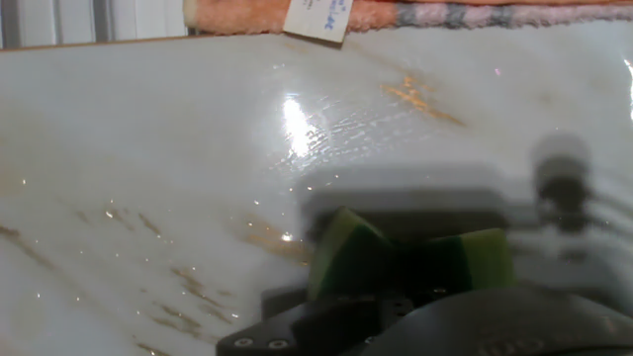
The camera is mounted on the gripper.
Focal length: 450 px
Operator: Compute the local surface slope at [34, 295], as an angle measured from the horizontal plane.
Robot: ~0 deg
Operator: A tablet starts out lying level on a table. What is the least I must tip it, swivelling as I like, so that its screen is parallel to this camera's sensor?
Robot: ~2 deg
